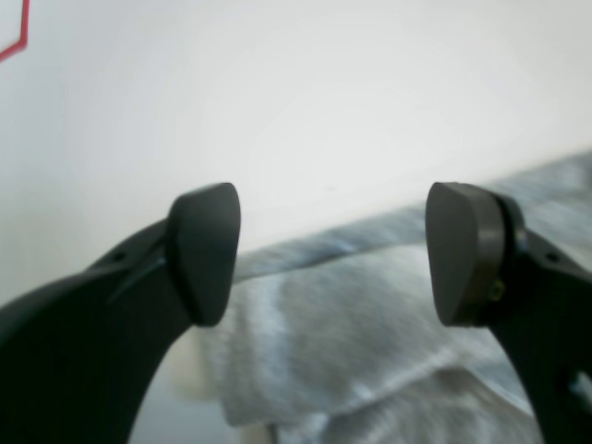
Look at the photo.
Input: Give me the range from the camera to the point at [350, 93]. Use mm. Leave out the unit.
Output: 181
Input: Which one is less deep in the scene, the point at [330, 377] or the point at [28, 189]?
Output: point at [330, 377]
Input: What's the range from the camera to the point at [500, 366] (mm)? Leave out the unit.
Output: 140
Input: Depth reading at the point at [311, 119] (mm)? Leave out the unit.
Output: 191
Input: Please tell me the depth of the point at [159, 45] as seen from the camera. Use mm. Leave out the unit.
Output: 246
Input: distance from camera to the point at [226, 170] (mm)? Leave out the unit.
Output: 217
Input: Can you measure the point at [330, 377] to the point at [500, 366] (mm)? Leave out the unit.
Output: 79
